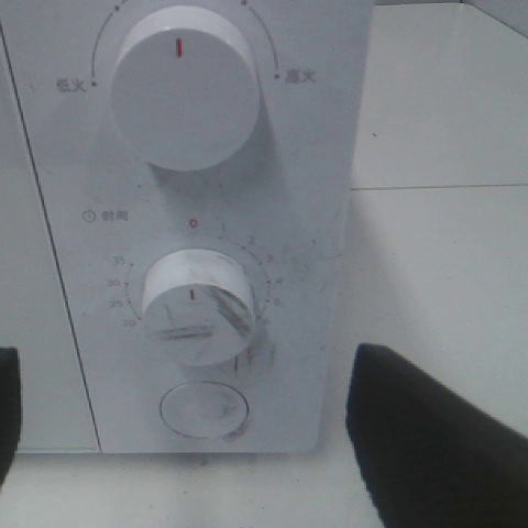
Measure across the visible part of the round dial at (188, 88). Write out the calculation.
True size: about 3.4 cm
Edges: (111, 88), (259, 88)
Size in the image = 259 - 111 = 148 px
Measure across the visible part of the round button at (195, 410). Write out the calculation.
True size: about 3.5 cm
Edges: (161, 410), (248, 410)
Size in the image = 248 - 161 = 87 px
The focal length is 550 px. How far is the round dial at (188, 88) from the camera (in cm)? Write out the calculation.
Depth = focal length * true size / size in the image = 550 * 3.4 / 148 = 12.6 cm
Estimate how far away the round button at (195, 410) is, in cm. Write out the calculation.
Depth = focal length * true size / size in the image = 550 * 3.5 / 87 = 22.1 cm
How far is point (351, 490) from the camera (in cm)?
24.1
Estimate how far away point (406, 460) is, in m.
0.096
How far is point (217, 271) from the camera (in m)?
0.168
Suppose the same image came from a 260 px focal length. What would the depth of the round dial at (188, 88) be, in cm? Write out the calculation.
Depth = focal length * true size / size in the image = 260 * 3.4 / 148 = 6.0 cm
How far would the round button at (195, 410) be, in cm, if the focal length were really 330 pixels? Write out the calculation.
Depth = focal length * true size / size in the image = 330 * 3.5 / 87 = 13.3 cm
